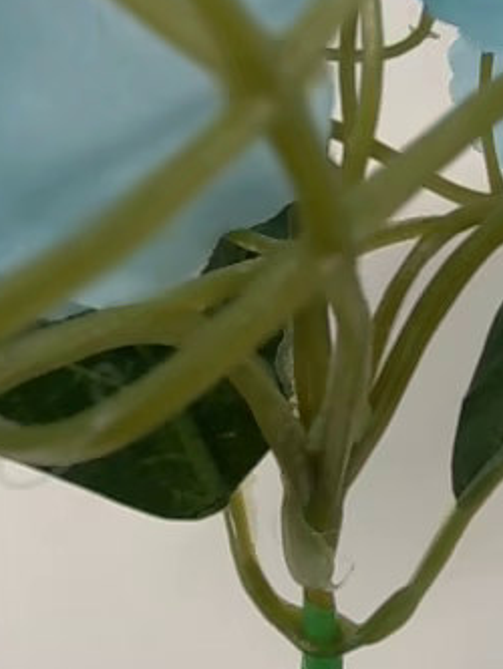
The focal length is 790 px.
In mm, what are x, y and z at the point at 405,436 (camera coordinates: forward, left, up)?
(277, -55, -37)

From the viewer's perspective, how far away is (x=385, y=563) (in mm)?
281

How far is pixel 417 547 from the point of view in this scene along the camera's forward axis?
0.919ft

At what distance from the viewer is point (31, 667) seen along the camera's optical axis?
0.947 ft

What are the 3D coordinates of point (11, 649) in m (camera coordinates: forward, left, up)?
(0.288, 0.086, -0.114)

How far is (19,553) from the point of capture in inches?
11.23

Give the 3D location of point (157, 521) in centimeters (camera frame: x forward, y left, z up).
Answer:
(28.3, 3.3, -6.7)

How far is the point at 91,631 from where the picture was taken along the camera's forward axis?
287 mm

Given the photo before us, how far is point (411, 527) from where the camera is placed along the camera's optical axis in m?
0.28

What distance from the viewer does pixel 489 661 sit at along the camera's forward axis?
0.928ft

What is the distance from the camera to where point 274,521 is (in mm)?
280

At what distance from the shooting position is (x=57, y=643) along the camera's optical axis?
287 millimetres
